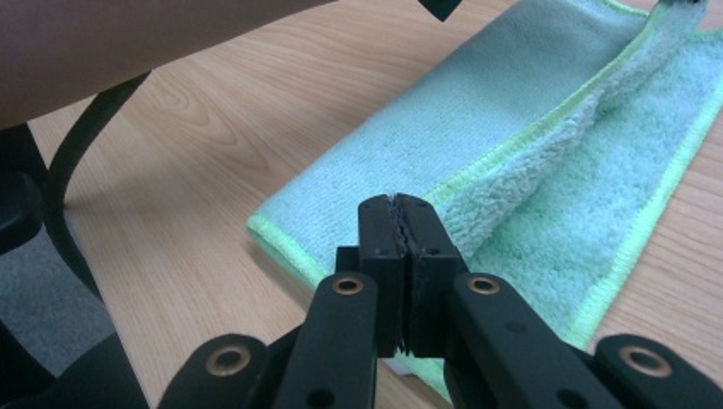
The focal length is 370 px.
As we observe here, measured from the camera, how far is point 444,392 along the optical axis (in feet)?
0.300

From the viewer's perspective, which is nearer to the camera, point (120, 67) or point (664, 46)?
point (120, 67)

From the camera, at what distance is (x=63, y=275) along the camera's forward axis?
3.617 feet

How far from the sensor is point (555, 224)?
147mm

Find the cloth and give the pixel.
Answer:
[514, 128]

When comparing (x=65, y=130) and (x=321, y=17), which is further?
(x=321, y=17)

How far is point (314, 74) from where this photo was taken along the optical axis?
27.3 cm

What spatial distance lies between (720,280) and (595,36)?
0.158 meters

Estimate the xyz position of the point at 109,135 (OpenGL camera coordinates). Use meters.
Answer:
(-0.187, 0.051, -0.274)

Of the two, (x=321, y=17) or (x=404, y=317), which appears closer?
(x=404, y=317)

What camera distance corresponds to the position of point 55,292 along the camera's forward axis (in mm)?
1064

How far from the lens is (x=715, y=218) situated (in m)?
0.136

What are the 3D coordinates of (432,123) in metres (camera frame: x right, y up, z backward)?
(0.037, 0.042, -0.192)

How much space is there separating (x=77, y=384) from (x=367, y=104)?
27.1 centimetres

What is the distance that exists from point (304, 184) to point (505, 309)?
5.01 inches

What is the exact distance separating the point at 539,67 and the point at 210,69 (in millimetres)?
257

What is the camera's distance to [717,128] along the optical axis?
6.47 inches

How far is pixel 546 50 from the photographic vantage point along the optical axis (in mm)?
216
